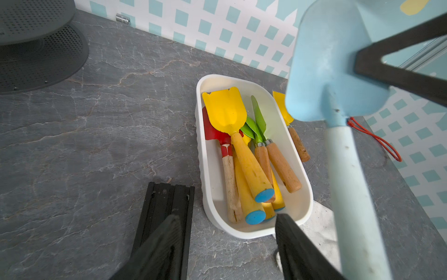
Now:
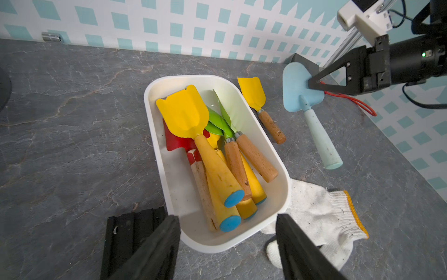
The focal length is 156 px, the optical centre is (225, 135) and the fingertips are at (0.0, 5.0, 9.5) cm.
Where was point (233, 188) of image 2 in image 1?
[266, 186]
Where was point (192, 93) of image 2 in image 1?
[234, 94]
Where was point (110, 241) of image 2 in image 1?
[148, 203]
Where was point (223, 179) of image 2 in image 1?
[257, 175]
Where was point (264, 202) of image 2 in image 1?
[282, 211]
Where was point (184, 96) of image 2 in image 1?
[227, 95]
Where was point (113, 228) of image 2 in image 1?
[151, 192]
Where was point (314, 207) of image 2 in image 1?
[326, 231]
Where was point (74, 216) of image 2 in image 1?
[120, 173]
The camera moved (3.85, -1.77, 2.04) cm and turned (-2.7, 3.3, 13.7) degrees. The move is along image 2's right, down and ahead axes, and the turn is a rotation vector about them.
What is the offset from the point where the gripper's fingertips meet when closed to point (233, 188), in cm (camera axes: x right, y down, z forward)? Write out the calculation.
Match in image 1: (266, 186)
Lens distortion: small
Corrected for the turn = (266, 186) rotated by (2.7, -3.3, -13.7) degrees = (266, 168)
Parallax in x = 266 − 233 = 33 px
Pixels from centre = 266 − 225 = 41 px
Depth = (focal length × move right − pixels from centre × move ahead) ÷ parallax = (156 × 3.85 − 41 × 2.04) ÷ 33 = (600.6 − 83.64) ÷ 33 = 516.96 ÷ 33 = 15.7 cm
Right of the camera ≈ 0.8 cm
Down from the camera ≈ 5.0 cm
Offset = (right, down, depth) − fingertips = (0.8, 5.0, 15.7) − (0.0, 5.0, 9.5) = (0.8, 0.0, 6.2) cm
Between the fingers? no
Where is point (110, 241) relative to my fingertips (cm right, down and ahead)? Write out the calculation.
Match in image 1: (148, 203)
Lens distortion: small
Corrected for the turn = (148, 203) rotated by (2.7, -3.3, -13.7) degrees = (156, 213)
Parallax in x = 156 − 110 = 46 px
Pixels from centre = 156 − 225 = -69 px
Depth = (focal length × move right − pixels from centre × move ahead) ÷ parallax = (156 × 3.85 − (-69) × 2.04) ÷ 46 = (600.6 − (-140.76)) ÷ 46 = 741.36 ÷ 46 = 16.1 cm
Right of the camera ≈ -11.9 cm
Down from the camera ≈ 10.3 cm
Offset = (right, down, depth) − fingertips = (-11.9, 10.3, 16.1) − (0.0, 5.0, 9.5) = (-11.9, 5.3, 6.6) cm
Between the fingers? no
